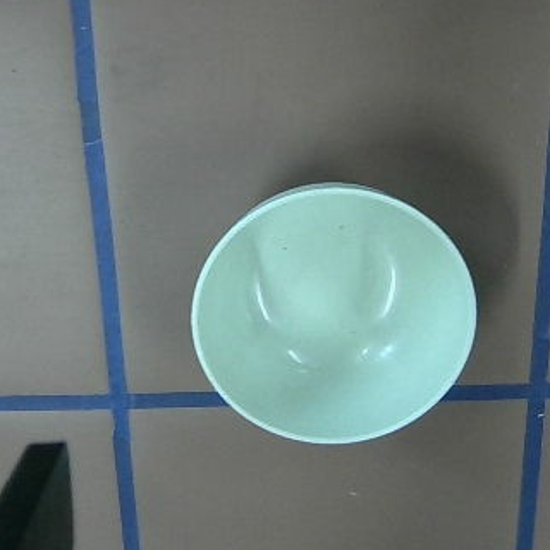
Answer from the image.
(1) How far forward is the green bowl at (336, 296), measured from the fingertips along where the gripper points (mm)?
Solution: 266mm
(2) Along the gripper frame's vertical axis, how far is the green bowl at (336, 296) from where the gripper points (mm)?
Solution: 41mm down
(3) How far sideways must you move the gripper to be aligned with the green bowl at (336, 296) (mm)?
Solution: 34mm right
